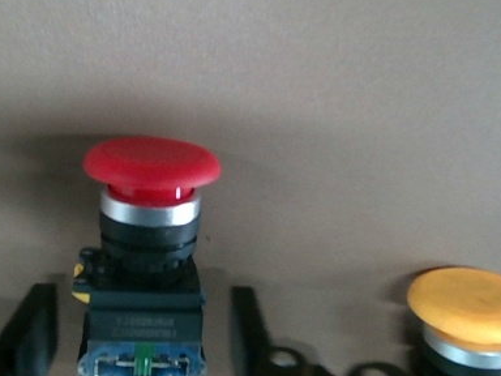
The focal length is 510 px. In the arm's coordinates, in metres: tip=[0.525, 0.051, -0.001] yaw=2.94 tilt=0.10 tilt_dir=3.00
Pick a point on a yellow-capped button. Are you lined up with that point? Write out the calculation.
Yellow-capped button: pixel (476, 304)
Spot straight below the gripper: (146, 313)
Error right in the picture ~ 0.103 m
Error up in the picture ~ 0.004 m
Picture right, in the arm's axes = (cos(yaw), sin(yaw)) = (cos(2.94), sin(2.94)) = (-0.980, 0.200)
Picture up, in the arm's axes = (-sin(yaw), cos(yaw)) = (-0.200, -0.980)
Move = error right * picture right + error up * picture up = 0.103 * (-0.980, 0.200) + 0.004 * (-0.200, -0.980) = (-0.102, 0.017) m
Target = tip + move = (0.525, 0.051) + (-0.102, 0.017) = (0.423, 0.068) m
Distance to move = sqrt((-0.102)**2 + 0.017**2) = 0.103 m
Lined up (within 0.02 m)? 0.103 >= 0.02, so no
